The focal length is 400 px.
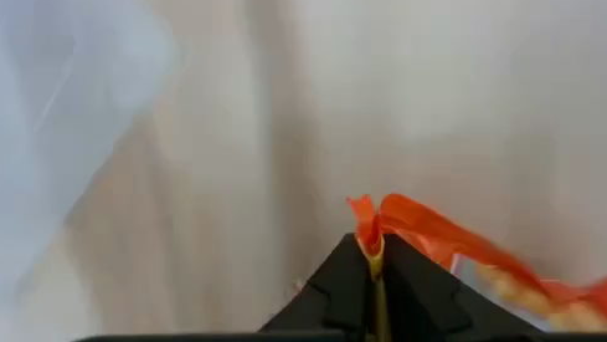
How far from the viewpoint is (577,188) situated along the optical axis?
0.497 ft

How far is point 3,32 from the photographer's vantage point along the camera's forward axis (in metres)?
0.17

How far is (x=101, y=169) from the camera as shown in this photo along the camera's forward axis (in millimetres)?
171

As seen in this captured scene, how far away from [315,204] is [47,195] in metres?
0.11

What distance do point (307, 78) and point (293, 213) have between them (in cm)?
5.5

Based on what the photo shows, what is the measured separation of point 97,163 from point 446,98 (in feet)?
0.47

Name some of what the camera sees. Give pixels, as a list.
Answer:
- orange packet (479, 260)

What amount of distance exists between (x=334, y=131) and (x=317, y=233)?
0.04 meters

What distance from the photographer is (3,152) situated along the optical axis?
173 millimetres

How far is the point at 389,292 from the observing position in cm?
8.4

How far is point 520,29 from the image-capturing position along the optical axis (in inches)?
5.94

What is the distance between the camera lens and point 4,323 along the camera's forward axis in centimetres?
18.5

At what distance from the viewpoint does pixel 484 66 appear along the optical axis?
15.4 centimetres

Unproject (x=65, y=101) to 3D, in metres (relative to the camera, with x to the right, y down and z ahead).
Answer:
(-0.095, -0.028, 0.169)

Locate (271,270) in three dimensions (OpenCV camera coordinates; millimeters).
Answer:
(-13, 42, 171)
